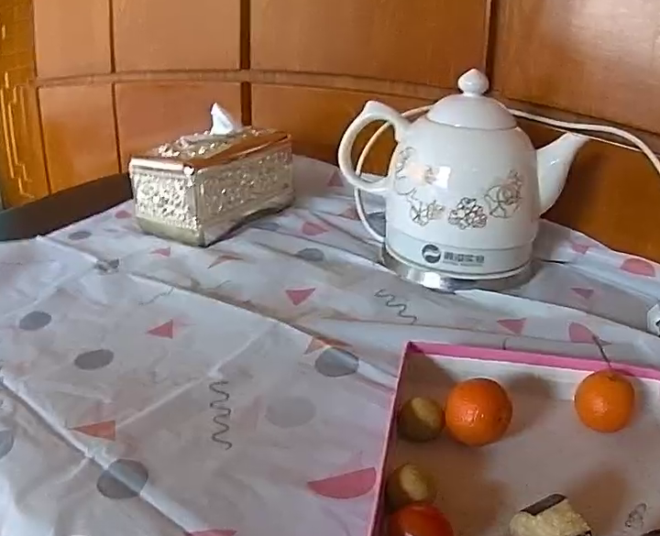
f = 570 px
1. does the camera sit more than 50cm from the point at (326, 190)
Yes.
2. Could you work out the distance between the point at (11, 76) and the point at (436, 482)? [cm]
Around 239.3cm.
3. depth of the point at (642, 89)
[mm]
Around 483mm.
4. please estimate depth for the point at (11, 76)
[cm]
Around 199.1cm.
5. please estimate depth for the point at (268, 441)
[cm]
Around 31.2cm.
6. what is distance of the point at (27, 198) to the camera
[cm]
Around 218.6cm.
